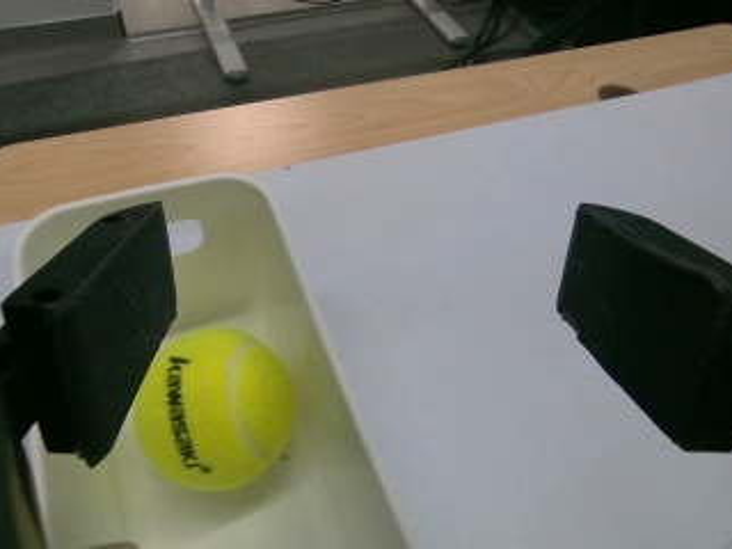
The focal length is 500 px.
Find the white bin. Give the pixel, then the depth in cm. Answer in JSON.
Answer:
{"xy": [257, 284], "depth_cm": 25.0}

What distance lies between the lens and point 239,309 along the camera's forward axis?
0.869 feet

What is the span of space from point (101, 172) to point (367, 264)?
209 millimetres

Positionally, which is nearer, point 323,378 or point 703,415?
point 703,415

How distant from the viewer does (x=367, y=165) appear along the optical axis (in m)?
0.36

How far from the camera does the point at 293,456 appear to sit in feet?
0.77

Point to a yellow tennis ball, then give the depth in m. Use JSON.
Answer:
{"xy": [216, 408], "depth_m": 0.186}

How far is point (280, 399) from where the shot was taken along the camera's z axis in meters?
0.20

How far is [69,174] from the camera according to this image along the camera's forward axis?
0.34 meters

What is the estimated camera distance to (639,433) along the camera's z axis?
271mm

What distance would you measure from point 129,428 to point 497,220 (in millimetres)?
259

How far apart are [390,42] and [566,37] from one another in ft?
1.88

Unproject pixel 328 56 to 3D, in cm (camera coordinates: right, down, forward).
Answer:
(-12.8, -72.6, 164.1)

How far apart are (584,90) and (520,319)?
307 mm

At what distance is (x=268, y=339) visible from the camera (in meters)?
0.26

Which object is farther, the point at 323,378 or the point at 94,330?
the point at 323,378

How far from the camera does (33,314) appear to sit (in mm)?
63

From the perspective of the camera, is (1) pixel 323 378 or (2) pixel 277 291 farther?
(2) pixel 277 291

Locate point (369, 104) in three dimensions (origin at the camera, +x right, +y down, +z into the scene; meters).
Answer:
(0.002, -0.150, 0.437)
